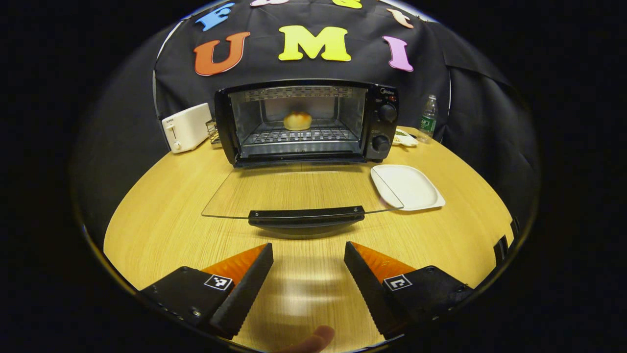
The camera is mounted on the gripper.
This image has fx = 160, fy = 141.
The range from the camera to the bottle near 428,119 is 39 cm.
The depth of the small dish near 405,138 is 43 cm.
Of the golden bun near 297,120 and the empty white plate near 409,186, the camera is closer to the empty white plate.
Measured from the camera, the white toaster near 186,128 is 35 cm away.
